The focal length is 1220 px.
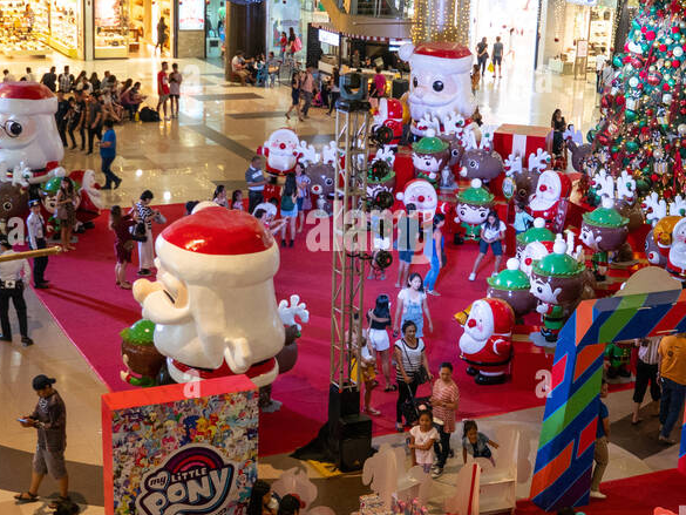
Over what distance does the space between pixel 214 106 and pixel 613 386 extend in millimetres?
16352

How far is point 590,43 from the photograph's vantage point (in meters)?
32.7

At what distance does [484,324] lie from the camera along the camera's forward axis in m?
12.1

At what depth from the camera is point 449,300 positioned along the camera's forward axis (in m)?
14.8

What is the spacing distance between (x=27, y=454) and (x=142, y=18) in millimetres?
24839

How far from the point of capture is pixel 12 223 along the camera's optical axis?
1452cm

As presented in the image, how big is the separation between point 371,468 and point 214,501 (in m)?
1.38

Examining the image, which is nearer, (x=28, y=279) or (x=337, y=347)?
(x=337, y=347)

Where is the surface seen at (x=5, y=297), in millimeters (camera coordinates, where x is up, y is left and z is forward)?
(-418, 3512, 12761)

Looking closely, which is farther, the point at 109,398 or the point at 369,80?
the point at 369,80

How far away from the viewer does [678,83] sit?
15111 millimetres

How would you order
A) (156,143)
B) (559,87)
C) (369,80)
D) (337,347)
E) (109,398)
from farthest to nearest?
(559,87), (156,143), (337,347), (369,80), (109,398)

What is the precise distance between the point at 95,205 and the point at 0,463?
7200mm

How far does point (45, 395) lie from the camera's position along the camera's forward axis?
9263 millimetres

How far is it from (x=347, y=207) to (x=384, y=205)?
165 inches

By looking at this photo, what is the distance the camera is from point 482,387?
12318 millimetres

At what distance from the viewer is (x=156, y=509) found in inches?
322

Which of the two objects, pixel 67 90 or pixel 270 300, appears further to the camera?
pixel 67 90

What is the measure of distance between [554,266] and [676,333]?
224 cm

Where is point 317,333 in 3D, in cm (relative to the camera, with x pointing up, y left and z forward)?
(-85, 28, 1352)

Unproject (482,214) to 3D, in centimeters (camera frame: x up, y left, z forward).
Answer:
(57, -185, 1617)

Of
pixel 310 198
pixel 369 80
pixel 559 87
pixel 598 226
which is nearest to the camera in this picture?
pixel 369 80

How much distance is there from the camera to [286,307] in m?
11.9
